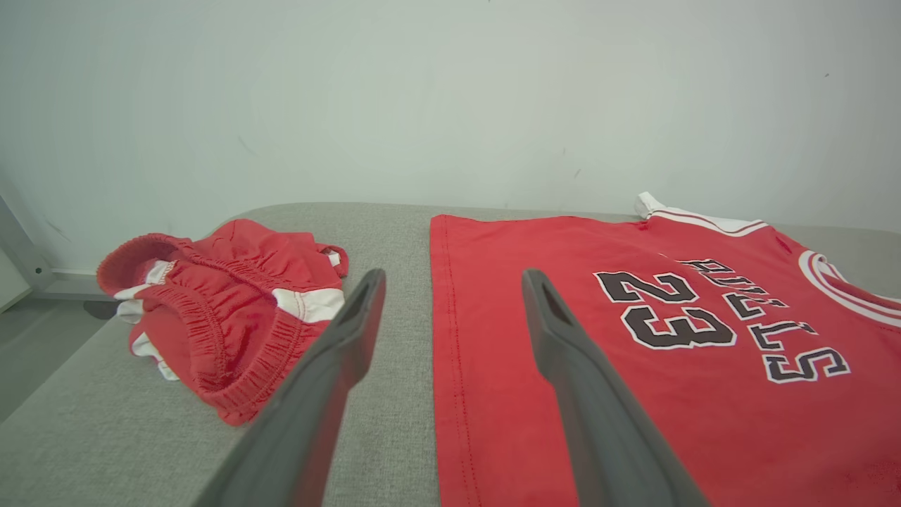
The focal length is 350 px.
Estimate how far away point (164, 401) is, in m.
0.20
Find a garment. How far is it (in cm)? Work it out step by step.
Pixel: (229, 296)
Edge pixels: (158, 365), (266, 228)
Span in pixels = √((266 − 158)² + (365 − 228)²) = 174 px
Real span ≈ 12.1 cm
Distance from the camera = focal length × real span ÷ span in pixels = 350 × 12.1 ÷ 174 = 24.3 cm
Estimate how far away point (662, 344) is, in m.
0.23
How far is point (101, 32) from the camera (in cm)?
47.7
